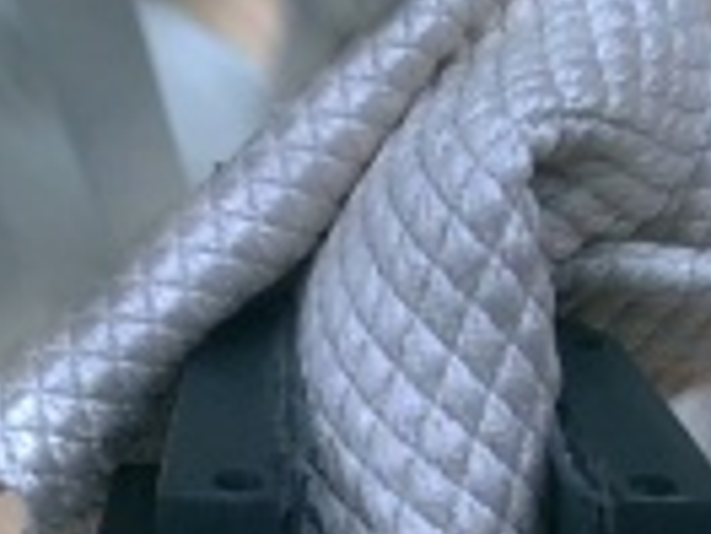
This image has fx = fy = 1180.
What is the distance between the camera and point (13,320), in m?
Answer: Roughly 0.129 m
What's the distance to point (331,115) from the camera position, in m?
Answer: Roughly 0.096 m
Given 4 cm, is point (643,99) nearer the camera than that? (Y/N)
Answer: N
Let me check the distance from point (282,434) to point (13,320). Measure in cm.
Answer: Roughly 5.6 cm
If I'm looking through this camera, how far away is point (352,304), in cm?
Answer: Roughly 8.9 cm
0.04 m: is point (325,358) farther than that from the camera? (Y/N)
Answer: Y
